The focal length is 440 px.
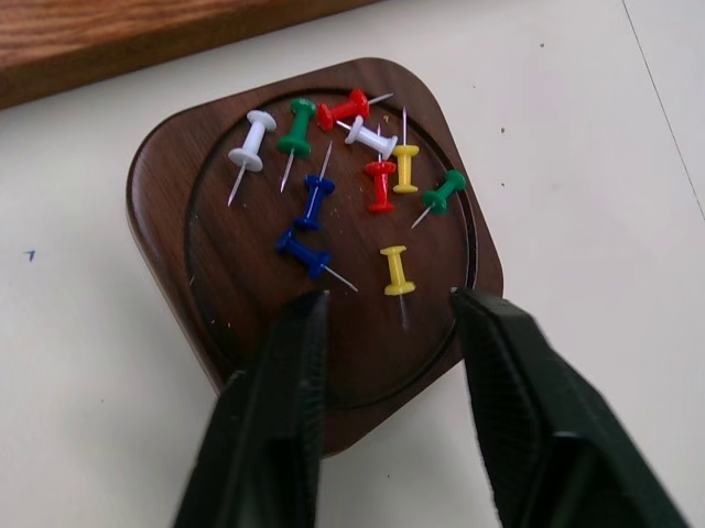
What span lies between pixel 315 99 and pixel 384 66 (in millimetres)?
26

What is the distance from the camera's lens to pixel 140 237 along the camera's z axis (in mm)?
92

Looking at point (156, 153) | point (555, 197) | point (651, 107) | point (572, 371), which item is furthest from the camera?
point (651, 107)

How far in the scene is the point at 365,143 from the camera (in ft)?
0.396

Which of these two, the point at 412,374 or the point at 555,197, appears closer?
the point at 412,374

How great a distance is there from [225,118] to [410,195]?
2.16 inches

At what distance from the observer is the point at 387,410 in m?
0.112

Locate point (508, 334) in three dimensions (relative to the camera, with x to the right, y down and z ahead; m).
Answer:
(0.027, 0.012, 0.071)

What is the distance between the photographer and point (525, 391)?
0.062m

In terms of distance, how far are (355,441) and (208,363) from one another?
0.041m

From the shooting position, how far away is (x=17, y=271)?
9.0 centimetres

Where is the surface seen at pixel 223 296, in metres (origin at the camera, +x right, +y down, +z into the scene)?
(-0.028, 0.007, 0.099)

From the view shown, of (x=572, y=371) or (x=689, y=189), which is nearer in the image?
(x=572, y=371)

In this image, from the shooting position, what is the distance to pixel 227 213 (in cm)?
10.1

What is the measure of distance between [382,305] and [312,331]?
43 mm

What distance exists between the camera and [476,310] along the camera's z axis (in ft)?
0.268

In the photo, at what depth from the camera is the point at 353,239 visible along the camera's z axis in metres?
0.117

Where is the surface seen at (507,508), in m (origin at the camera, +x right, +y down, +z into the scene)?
(0.026, 0.039, 0.069)

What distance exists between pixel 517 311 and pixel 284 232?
5.7 centimetres

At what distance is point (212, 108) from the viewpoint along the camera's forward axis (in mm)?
101

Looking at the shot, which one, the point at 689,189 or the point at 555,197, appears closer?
the point at 555,197

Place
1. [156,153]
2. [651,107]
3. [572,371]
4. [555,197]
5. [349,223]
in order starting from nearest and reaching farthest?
[572,371] → [156,153] → [349,223] → [555,197] → [651,107]

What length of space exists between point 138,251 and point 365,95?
0.241 ft
